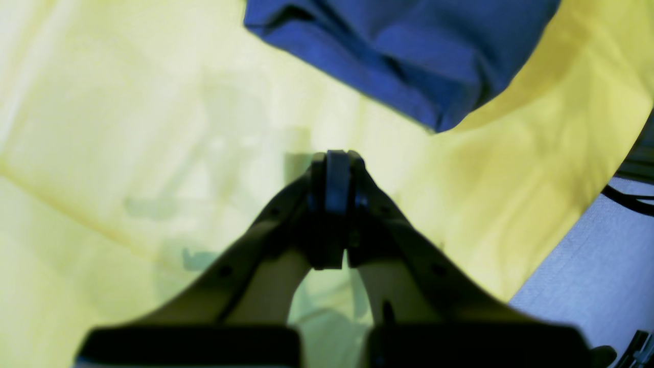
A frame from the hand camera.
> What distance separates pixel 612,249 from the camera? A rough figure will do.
Its depth is about 0.98 m.
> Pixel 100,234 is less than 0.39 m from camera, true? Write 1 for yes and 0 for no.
1
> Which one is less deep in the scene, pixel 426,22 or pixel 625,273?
Closer: pixel 426,22
